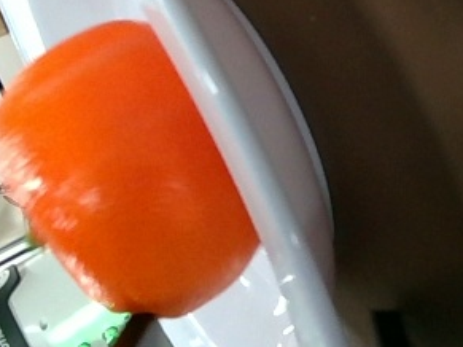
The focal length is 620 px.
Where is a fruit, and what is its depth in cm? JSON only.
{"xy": [107, 156], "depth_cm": 12.8}
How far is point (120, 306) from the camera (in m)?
0.144
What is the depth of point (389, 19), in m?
0.103
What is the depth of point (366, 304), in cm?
16.1
